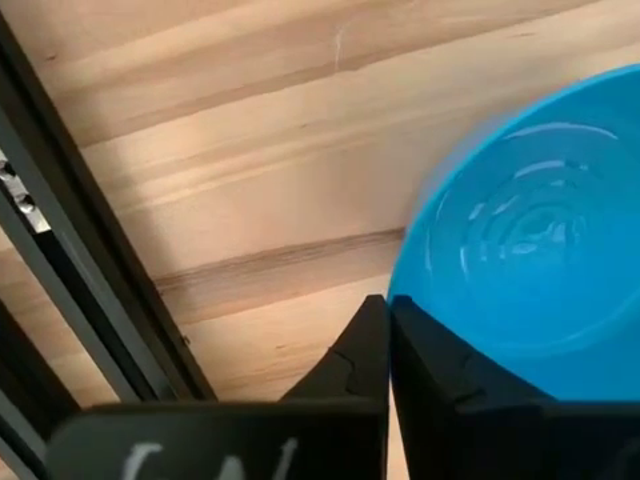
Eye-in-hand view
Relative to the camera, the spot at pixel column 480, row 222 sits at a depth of 14.2cm.
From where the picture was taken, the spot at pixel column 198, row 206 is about 14.0cm away.
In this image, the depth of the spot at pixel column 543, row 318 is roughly 15.7cm.
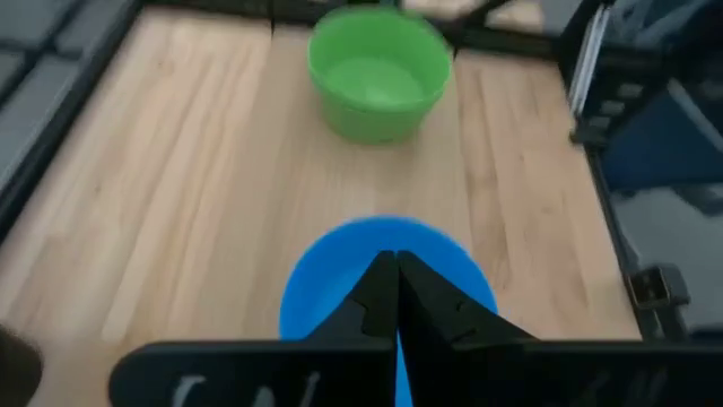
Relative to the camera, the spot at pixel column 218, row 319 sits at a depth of 23.7cm.
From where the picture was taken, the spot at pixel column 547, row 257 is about 45.9cm away.
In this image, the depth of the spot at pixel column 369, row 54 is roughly 35.1cm.
